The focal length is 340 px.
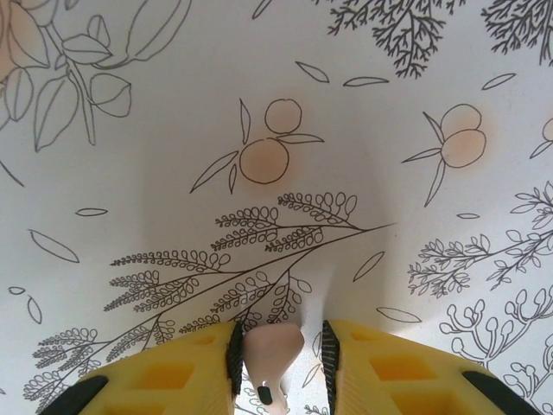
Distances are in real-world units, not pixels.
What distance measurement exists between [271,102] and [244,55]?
0.011 meters

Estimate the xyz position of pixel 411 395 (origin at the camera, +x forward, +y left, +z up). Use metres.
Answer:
(0.057, -0.023, -0.032)

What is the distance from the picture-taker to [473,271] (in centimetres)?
9.1

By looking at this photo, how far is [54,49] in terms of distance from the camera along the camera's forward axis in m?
0.069

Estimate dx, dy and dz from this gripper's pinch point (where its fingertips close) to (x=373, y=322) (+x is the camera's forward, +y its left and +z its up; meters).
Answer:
(0.001, -0.025, 0.003)

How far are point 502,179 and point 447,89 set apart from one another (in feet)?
0.090

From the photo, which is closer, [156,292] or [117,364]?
[117,364]

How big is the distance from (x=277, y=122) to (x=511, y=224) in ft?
0.218

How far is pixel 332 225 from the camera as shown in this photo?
85 mm

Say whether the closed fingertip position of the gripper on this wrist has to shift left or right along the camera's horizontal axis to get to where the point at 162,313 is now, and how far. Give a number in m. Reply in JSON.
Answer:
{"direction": "left", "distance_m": 0.032}

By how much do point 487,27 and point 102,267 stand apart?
106mm

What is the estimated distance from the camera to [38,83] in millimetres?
71

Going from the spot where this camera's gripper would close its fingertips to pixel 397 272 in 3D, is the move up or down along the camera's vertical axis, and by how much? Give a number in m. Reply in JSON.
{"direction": "up", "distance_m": 0.018}

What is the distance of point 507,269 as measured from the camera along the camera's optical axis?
91 millimetres

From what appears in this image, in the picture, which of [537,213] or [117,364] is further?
[537,213]

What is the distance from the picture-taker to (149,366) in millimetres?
68

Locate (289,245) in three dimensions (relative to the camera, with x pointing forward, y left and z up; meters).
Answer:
(0.086, -0.003, -0.010)

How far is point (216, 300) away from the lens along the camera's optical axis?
89mm

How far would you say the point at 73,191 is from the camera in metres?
0.078

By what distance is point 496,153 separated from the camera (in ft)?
0.267

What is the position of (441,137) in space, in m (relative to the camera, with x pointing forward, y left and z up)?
(0.079, -0.038, 0.017)

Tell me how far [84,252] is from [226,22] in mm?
63

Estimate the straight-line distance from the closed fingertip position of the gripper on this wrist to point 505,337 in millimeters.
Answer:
66

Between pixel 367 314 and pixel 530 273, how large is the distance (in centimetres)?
4.7
